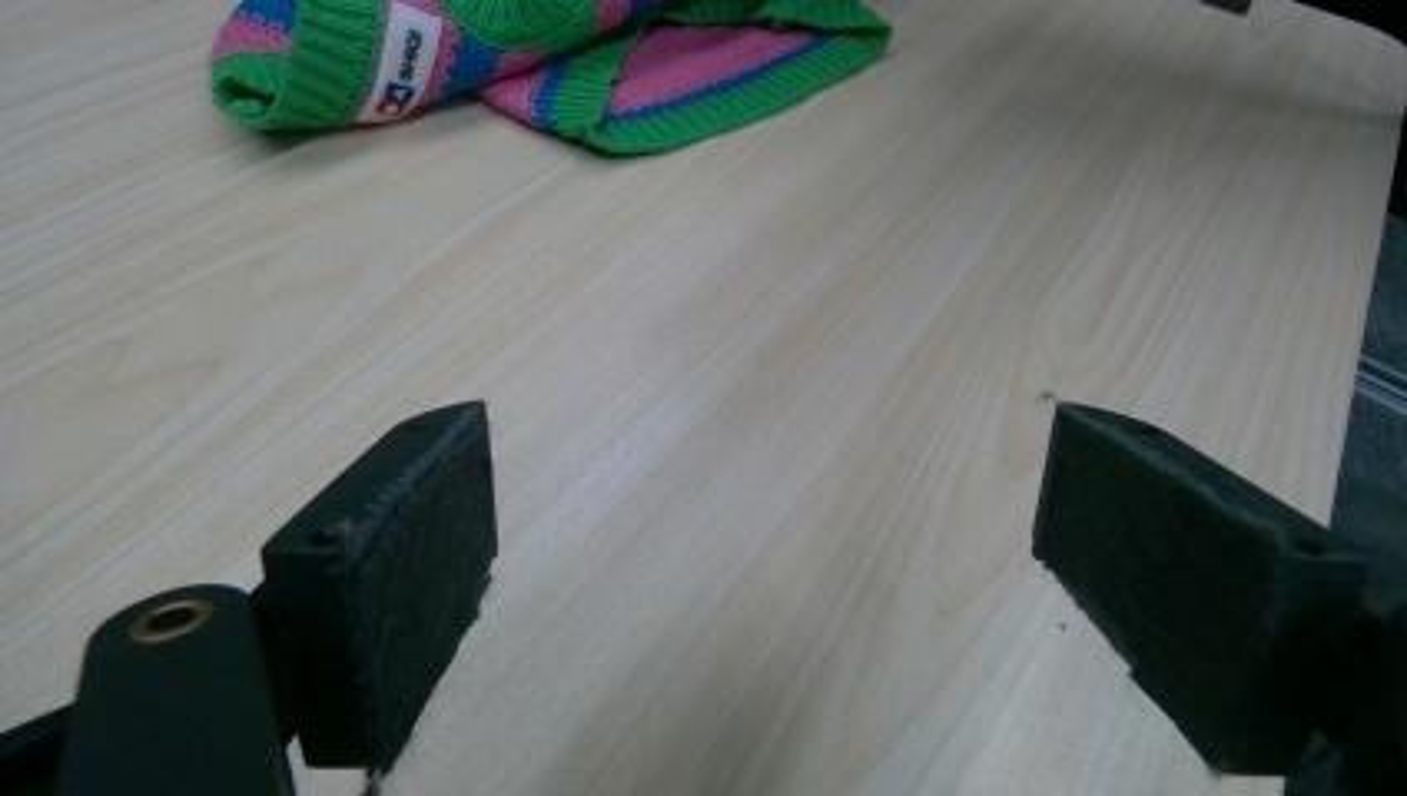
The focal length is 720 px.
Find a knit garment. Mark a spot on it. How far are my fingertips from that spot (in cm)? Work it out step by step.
Where the fingertips would meet: at (765, 446), depth: about 11.4 cm
Knit garment: at (638, 74), depth: about 25.8 cm
Forward = object depth - fingertip depth = 25.8 - 11.4 = 14.4 cm
Right of the fingertips: about -3.3 cm
Down from the fingertips: about -12.4 cm
Distance = sqrt(forward^2 + right^2 + down^2) = sqrt(14.4^2 + (-3.3)^2 + (-12.4)^2) = 19.3 cm
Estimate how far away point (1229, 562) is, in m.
0.067
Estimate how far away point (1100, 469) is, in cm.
8.3
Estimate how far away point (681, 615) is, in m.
0.148
